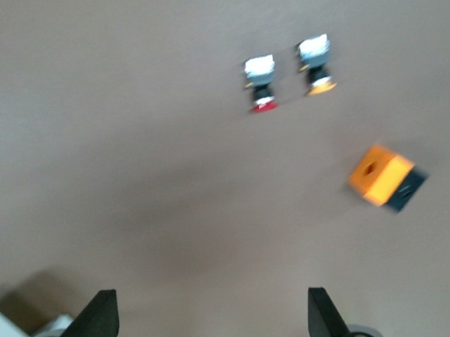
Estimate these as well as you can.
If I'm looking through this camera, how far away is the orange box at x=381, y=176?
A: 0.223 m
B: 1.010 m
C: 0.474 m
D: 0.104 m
C: 0.474 m

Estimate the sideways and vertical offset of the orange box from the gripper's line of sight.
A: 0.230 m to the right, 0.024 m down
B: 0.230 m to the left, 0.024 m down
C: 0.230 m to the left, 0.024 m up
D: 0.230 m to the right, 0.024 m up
D: 0.230 m to the right, 0.024 m up

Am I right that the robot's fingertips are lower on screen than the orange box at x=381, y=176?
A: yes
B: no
A: yes

